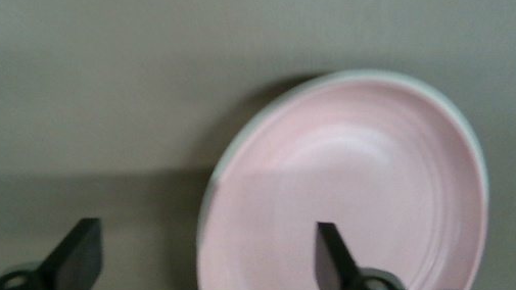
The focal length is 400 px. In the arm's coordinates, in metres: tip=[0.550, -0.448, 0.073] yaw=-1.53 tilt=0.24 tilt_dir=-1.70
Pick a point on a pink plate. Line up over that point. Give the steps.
Pink plate: pixel (367, 152)
Spot straight below the gripper: (185, 183)
Offset right in the picture ~ 0.114 m
Offset up in the picture ~ 0.014 m
Picture right, in the arm's axes = (cos(yaw), sin(yaw)) = (cos(-1.53), sin(-1.53)) = (0.041, -0.999)
Picture up, in the arm's axes = (-sin(yaw), cos(yaw)) = (0.999, 0.041)
Move = offset right * picture right + offset up * picture up = 0.114 * (0.041, -0.999) + 0.014 * (0.999, 0.041) = (0.019, -0.113) m
Goal = tip + move = (0.550, -0.448) + (0.019, -0.113) = (0.569, -0.561) m
Length of the move = sqrt(0.019**2 + (-0.113)**2) = 0.115 m
Lined up already (within 0.02 m)? 0.115 >= 0.02, so no
